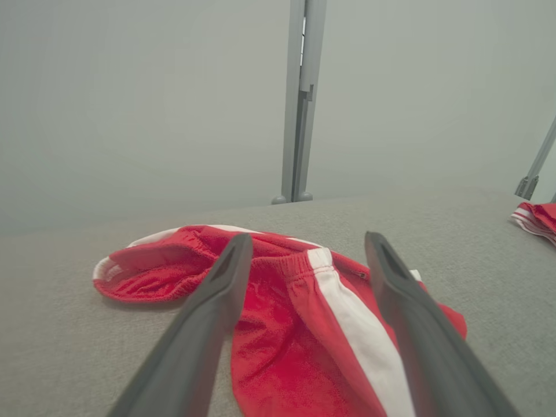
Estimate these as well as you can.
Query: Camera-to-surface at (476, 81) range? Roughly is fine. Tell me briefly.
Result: About 74 cm from the camera.
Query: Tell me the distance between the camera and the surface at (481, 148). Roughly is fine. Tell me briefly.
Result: Maybe 87 cm.
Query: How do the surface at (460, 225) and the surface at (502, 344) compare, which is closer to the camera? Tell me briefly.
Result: The closer one is the surface at (502, 344).
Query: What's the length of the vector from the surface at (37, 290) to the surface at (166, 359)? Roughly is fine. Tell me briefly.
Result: Somewhere around 26 cm.
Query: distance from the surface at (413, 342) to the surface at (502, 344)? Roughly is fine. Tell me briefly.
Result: 20 cm
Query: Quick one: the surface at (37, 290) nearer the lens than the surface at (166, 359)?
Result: No.
